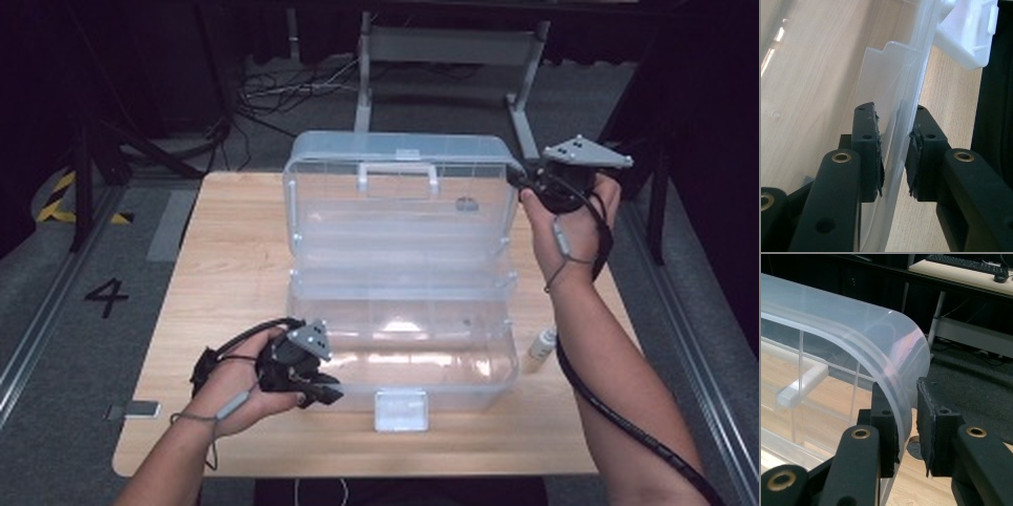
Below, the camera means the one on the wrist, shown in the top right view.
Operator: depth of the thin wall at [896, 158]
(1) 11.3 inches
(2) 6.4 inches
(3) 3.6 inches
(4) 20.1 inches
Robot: (3)
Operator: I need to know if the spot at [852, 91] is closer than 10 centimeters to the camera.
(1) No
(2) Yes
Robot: (1)
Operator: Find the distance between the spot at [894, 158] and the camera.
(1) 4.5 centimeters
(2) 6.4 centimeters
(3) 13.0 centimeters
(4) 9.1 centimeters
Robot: (4)
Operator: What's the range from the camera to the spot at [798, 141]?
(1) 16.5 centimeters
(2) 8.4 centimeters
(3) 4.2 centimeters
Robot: (1)
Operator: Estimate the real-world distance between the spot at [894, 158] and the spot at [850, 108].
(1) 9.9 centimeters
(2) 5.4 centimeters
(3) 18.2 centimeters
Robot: (1)
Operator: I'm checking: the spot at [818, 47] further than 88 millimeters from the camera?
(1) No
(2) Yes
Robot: (2)
